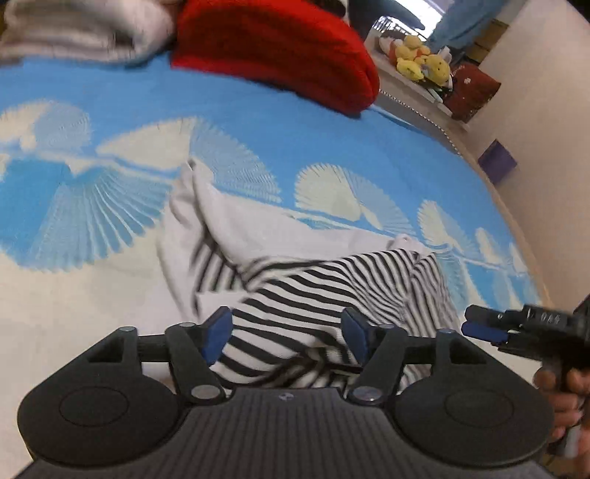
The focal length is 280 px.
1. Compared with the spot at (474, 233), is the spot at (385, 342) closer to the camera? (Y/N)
Y
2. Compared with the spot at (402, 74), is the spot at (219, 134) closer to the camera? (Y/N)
Y
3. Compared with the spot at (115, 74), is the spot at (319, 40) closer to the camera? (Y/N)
N
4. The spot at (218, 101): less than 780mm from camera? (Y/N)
Y
